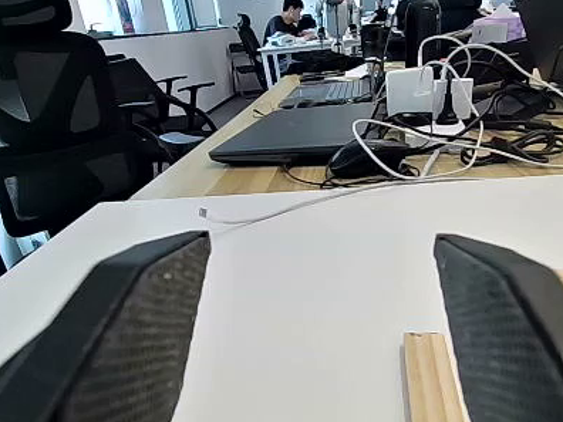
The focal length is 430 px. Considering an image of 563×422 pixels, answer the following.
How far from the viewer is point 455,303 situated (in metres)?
0.085

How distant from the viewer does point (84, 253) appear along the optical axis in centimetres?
42.9

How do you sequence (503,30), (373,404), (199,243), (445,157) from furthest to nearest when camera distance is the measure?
1. (503,30)
2. (445,157)
3. (373,404)
4. (199,243)

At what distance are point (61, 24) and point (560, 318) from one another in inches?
58.83

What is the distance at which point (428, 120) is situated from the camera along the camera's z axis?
66.3 cm

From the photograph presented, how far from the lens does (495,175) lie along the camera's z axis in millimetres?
504

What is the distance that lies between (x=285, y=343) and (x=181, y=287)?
19.4 centimetres

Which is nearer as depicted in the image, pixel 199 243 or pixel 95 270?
pixel 95 270

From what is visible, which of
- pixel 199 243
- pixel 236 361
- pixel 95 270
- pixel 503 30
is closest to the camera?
pixel 95 270

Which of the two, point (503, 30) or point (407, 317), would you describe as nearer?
point (407, 317)

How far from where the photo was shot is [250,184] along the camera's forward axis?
1.931 ft

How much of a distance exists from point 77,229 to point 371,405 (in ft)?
1.273

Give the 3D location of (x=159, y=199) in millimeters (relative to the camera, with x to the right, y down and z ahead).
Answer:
(-147, -13, 544)

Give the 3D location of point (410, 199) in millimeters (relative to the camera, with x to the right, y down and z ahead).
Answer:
(138, -13, 451)

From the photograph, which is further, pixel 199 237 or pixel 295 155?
pixel 295 155

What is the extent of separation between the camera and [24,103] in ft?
4.283

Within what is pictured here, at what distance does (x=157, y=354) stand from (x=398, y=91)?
71.3cm

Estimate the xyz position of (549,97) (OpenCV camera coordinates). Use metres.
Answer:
(0.528, -0.224, 0.817)

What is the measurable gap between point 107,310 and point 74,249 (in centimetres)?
41.7

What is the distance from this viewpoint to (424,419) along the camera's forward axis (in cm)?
19.1

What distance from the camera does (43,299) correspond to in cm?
36.0

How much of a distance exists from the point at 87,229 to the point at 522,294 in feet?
1.595

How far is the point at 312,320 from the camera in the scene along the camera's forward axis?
285mm
